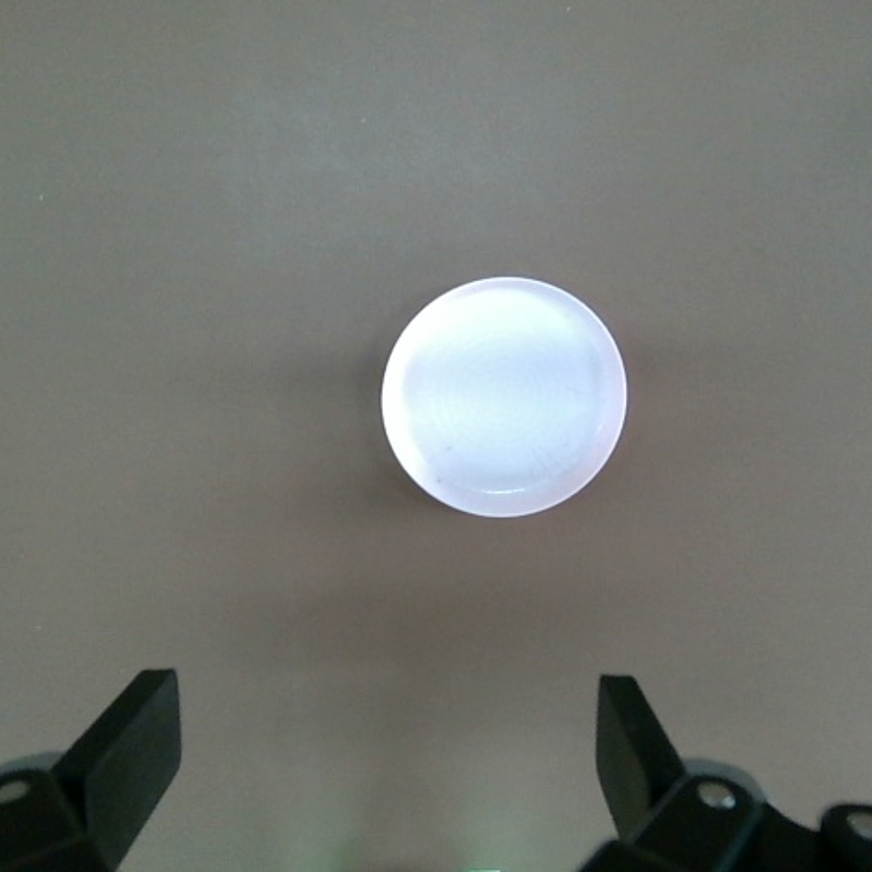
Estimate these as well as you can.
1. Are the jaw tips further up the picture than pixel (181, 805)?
yes
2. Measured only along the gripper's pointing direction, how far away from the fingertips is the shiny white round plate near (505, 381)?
39.7 cm
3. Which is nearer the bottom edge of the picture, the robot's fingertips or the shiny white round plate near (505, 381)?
the robot's fingertips
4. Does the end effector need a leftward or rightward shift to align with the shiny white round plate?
right
